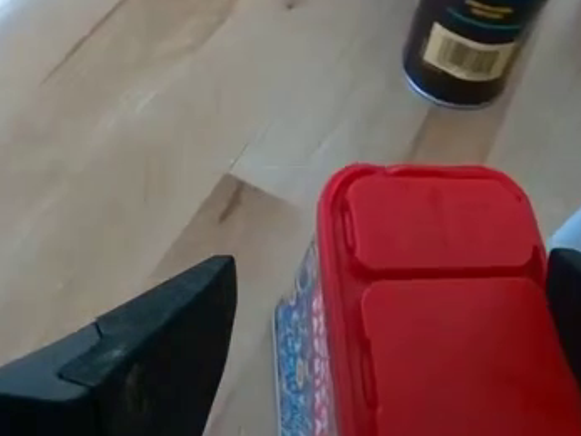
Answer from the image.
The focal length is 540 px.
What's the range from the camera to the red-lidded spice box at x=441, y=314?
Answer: 9 cm, roughly.
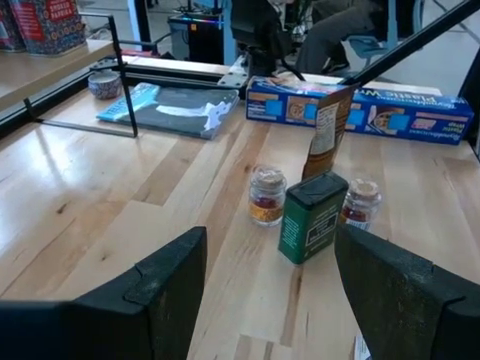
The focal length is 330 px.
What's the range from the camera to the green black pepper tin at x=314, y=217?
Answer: 29 cm, roughly.
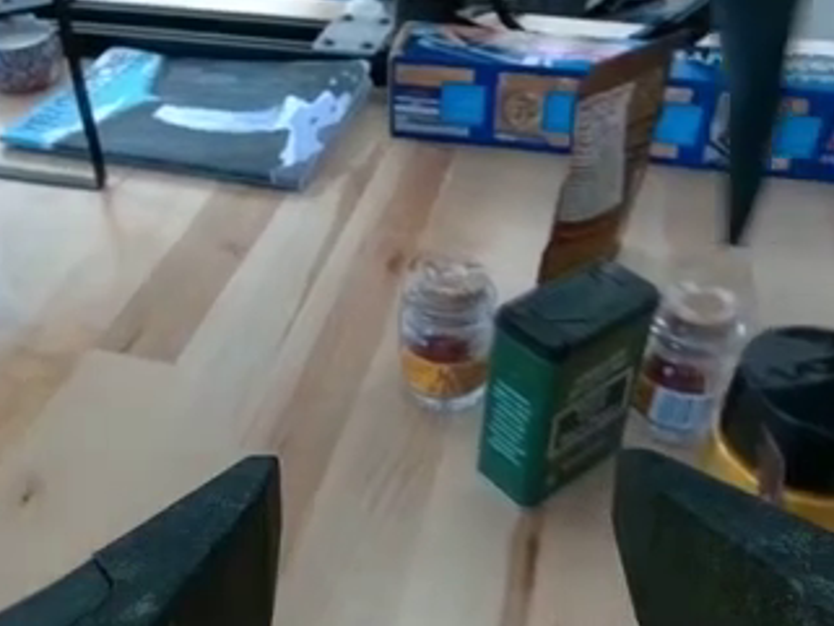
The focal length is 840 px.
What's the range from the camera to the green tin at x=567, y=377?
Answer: 29 cm, roughly.
